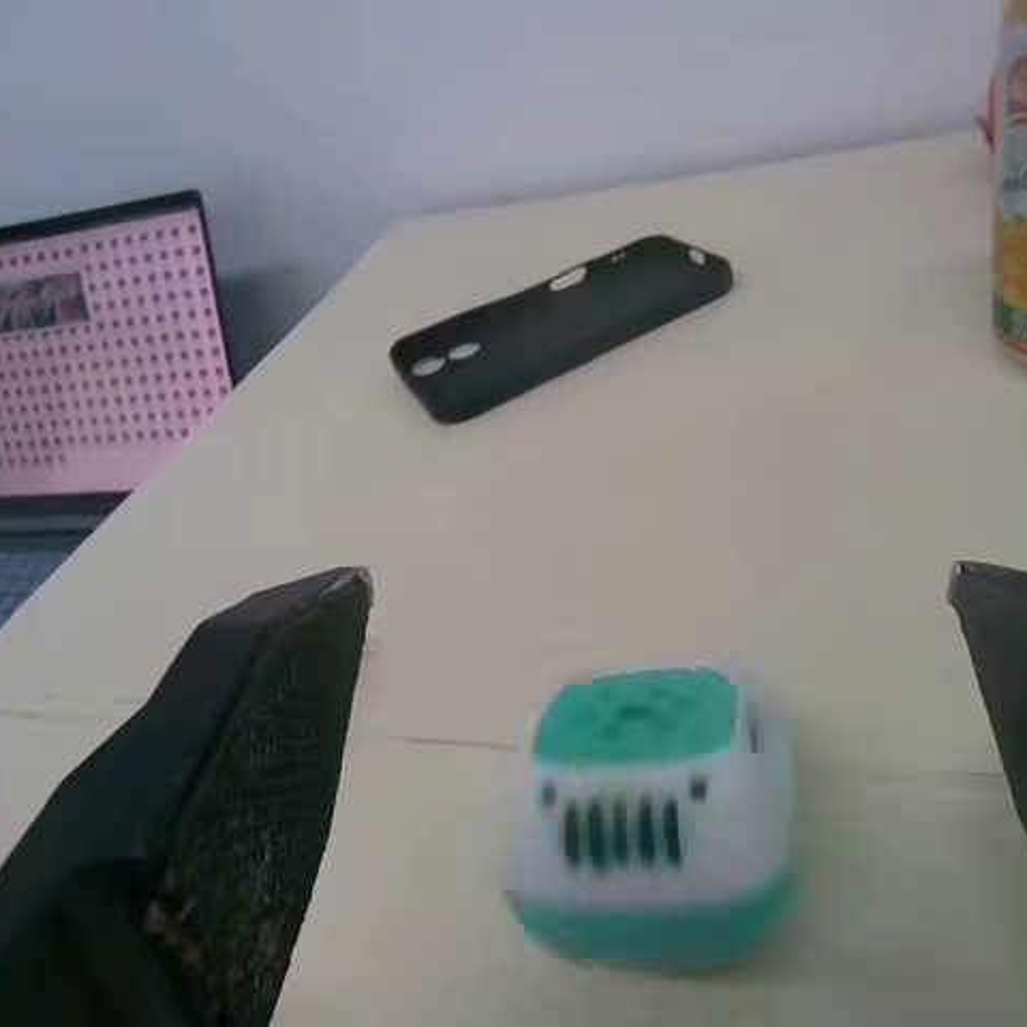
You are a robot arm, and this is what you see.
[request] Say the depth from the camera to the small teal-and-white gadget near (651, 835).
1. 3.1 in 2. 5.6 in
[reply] 2. 5.6 in
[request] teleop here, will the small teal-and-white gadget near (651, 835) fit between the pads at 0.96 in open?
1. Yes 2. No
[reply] 2. No
